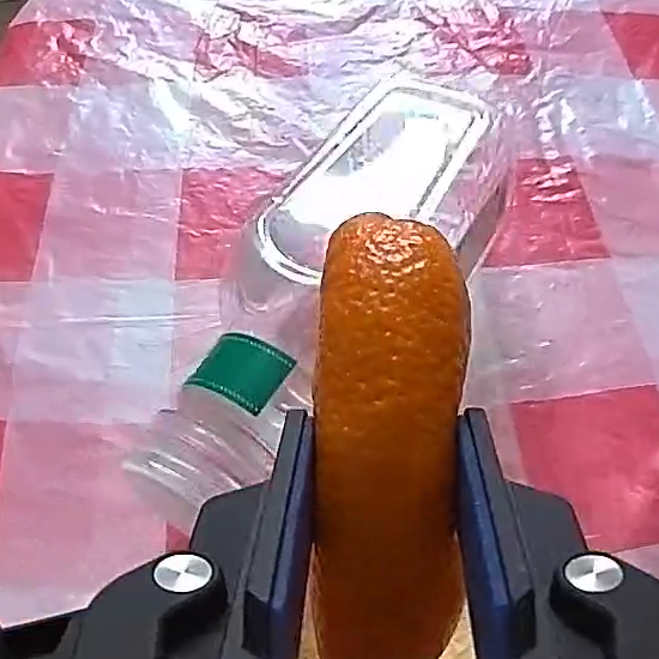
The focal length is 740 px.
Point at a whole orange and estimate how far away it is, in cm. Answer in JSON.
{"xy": [391, 362], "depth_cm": 10.6}
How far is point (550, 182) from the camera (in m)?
0.302
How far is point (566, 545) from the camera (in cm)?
8.4
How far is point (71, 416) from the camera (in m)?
0.217
